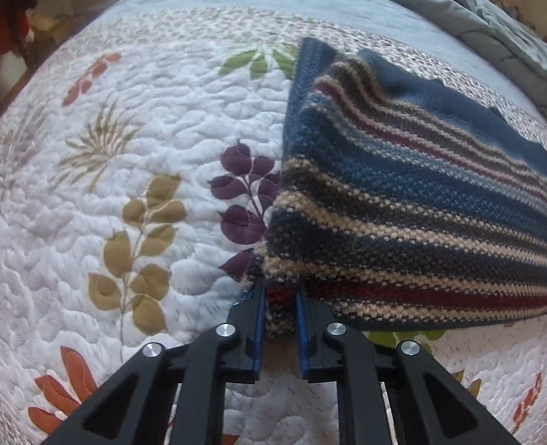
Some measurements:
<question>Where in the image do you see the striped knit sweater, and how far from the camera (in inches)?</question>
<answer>(417,206), 5.0 inches</answer>
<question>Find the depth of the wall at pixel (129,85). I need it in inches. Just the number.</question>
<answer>can't see any wall</answer>
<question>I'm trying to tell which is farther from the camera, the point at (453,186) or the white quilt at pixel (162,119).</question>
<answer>white quilt at pixel (162,119)</answer>
